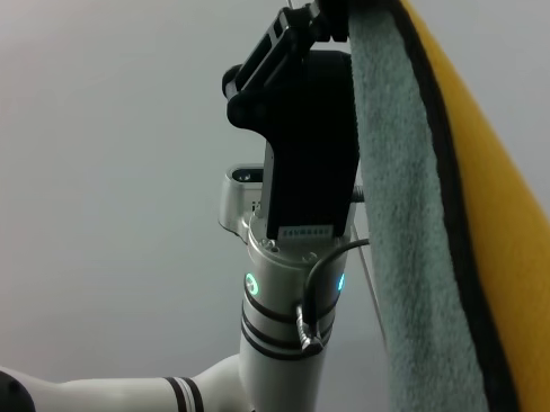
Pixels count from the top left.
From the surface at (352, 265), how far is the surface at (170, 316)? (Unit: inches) roughly 6.7 in
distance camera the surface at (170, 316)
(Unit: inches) Its depth is about 24.1 in.
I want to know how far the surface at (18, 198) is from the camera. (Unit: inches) Depth: 25.0 in.
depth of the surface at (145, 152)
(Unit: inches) Looks like 25.0 in.
